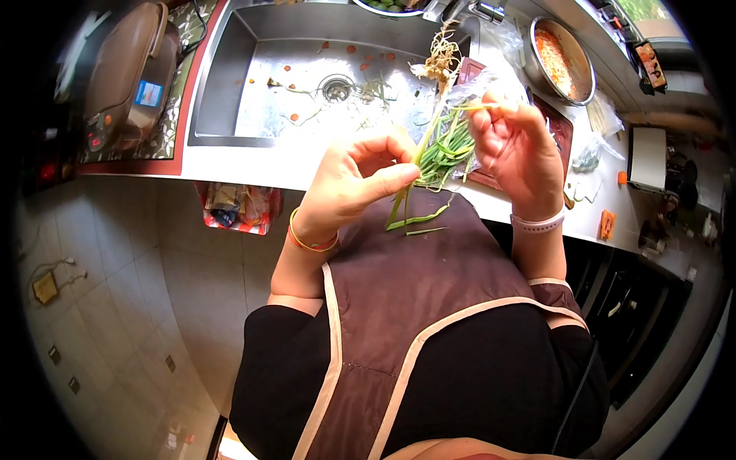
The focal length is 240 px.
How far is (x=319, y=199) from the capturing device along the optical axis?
7.63 inches

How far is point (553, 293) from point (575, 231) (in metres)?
0.540

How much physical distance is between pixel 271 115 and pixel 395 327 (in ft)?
2.162

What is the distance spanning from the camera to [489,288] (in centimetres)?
21.4

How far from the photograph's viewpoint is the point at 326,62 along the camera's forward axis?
1.818 ft

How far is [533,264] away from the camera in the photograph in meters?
0.250

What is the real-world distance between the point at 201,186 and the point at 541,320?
0.743 meters

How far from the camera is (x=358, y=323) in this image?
0.610 feet

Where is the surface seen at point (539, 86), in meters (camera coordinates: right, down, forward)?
(0.414, -0.358, 0.410)

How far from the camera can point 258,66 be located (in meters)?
0.521

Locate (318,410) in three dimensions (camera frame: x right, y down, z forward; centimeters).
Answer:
(-4.2, 13.5, 13.2)

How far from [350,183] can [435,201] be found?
0.794 feet

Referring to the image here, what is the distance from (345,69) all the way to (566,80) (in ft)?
2.073

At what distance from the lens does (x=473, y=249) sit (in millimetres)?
264

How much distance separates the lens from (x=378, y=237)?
27.7cm

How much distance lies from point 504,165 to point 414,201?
18.8cm

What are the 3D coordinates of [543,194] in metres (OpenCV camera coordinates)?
(0.148, -0.030, 0.170)

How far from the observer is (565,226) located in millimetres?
554
